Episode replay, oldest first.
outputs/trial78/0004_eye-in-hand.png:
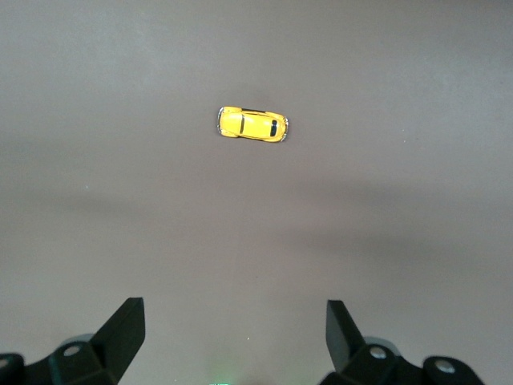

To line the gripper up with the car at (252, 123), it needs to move 0.5 cm to the right.
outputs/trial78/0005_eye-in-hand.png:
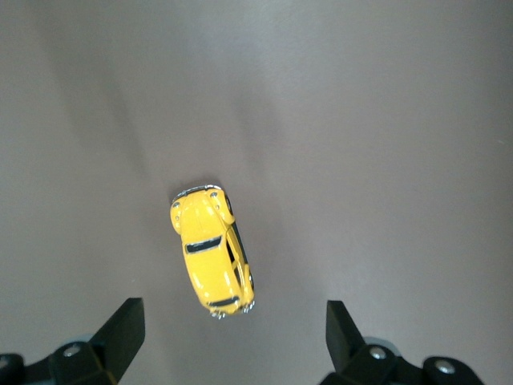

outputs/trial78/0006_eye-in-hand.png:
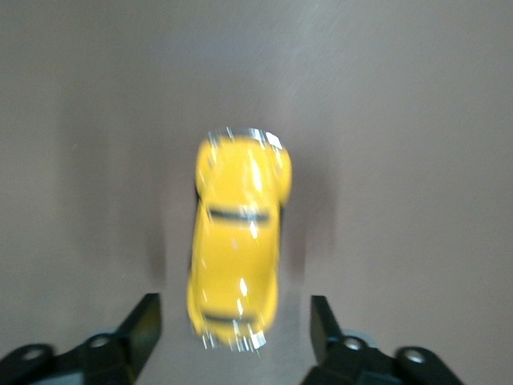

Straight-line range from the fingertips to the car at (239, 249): 4.6 cm.
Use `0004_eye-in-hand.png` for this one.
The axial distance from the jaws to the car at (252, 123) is 33.4 cm.
